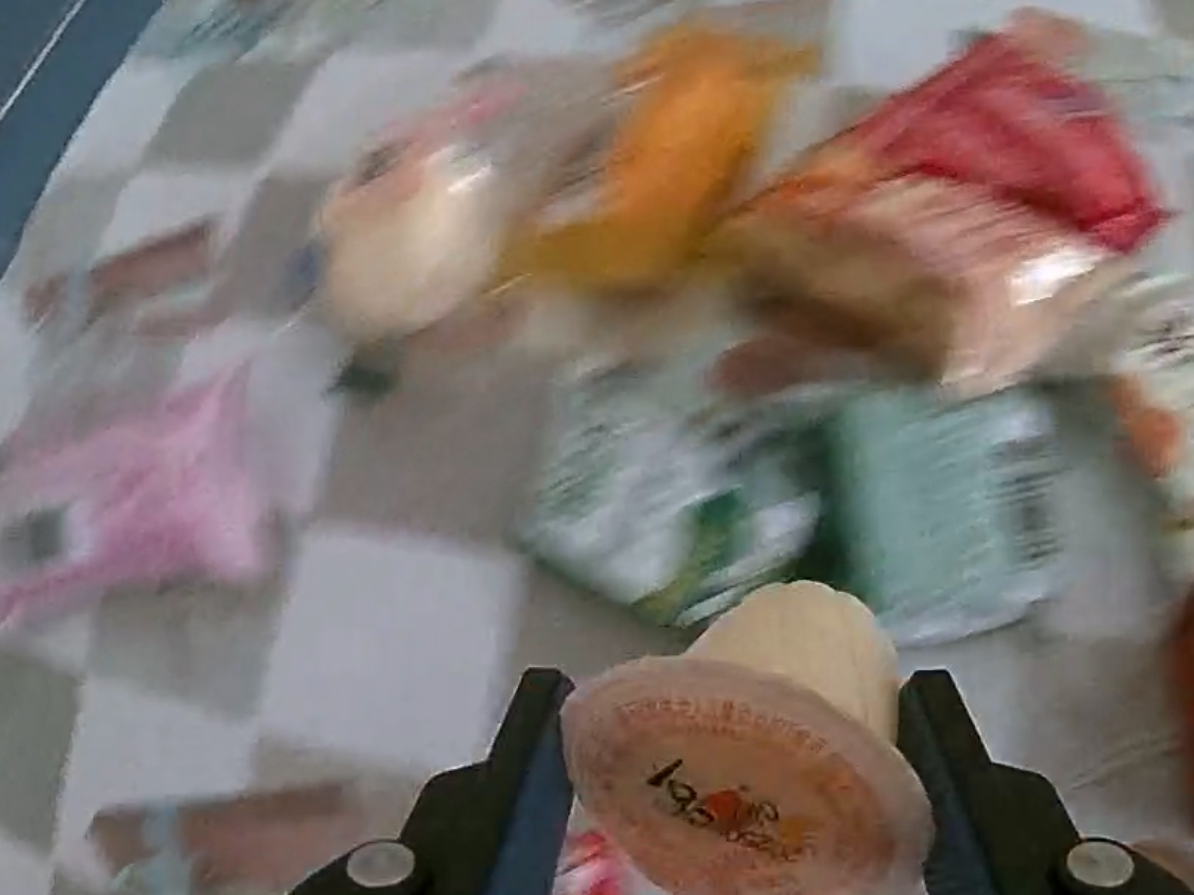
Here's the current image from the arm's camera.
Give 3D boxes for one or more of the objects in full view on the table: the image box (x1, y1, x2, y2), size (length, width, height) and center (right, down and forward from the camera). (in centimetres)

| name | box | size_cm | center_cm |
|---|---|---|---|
| red snack bag | [724, 139, 1120, 396] | [8.9, 6.0, 4.7] | [8.4, -4.9, 23.3] |
| orange snack bag | [505, 19, 818, 290] | [10.1, 4.5, 4.3] | [2.0, -8.2, 25.7] |

